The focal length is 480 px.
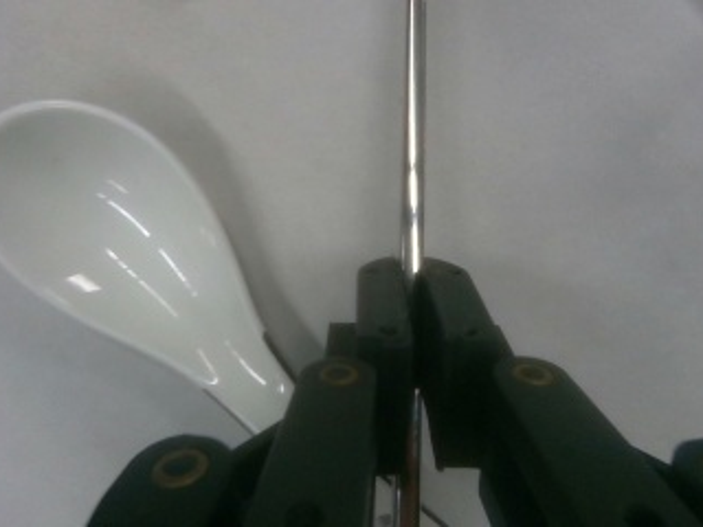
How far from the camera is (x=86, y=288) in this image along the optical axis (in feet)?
0.348

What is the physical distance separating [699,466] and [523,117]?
0.083 meters

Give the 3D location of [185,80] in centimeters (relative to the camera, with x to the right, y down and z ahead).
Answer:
(-3.9, -4.4, 11.5)

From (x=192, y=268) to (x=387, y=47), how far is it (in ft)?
0.225

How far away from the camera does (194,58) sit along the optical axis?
0.114 m

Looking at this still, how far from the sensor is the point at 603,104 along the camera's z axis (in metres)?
0.110

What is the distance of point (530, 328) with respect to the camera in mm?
114

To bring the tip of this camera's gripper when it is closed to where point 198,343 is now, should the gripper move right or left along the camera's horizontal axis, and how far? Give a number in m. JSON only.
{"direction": "left", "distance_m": 0.047}

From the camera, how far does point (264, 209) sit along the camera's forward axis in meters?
0.116

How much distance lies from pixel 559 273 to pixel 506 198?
2.2 centimetres

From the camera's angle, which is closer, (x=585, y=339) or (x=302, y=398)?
(x=302, y=398)

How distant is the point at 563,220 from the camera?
0.112 m

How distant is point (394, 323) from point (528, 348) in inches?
2.19

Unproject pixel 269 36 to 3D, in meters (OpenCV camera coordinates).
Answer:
(-0.019, -0.054, 0.113)

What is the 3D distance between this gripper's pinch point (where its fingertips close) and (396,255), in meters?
0.009

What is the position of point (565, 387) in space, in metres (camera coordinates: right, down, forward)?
(0.028, 0.016, 0.062)

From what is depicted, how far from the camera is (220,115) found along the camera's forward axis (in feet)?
0.377

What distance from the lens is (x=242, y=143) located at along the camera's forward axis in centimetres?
11.5

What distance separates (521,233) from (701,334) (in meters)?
0.050

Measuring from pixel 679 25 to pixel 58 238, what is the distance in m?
0.148

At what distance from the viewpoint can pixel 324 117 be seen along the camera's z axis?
114 millimetres

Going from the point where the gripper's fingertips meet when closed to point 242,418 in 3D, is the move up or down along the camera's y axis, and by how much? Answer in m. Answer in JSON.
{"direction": "down", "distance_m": 0.025}

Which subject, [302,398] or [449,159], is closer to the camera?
[302,398]

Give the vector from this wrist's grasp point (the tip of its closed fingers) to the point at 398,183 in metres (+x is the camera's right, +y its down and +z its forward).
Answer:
(-0.001, -0.026, 0.002)
